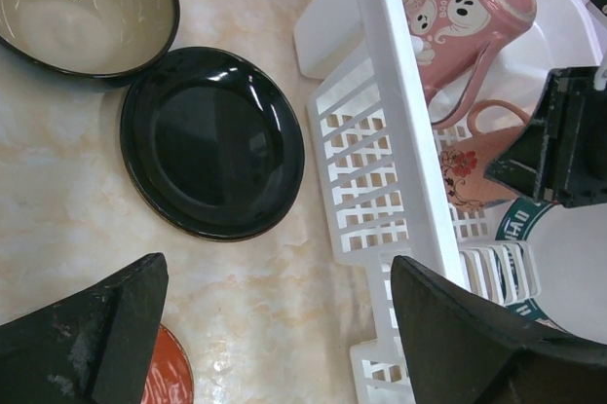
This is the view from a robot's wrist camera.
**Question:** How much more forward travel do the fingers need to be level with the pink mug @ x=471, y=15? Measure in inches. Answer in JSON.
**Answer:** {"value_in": 9.6}

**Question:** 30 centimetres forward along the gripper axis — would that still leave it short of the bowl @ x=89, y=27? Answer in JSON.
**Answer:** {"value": false}

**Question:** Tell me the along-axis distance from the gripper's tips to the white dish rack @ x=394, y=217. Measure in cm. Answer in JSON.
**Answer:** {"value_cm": 10.7}

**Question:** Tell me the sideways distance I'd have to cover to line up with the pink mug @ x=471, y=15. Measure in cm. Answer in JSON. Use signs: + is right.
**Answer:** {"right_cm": 15.0}

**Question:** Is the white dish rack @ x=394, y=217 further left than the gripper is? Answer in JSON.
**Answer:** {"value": false}

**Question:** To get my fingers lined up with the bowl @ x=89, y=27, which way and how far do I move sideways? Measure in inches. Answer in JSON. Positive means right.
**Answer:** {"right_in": -5.4}

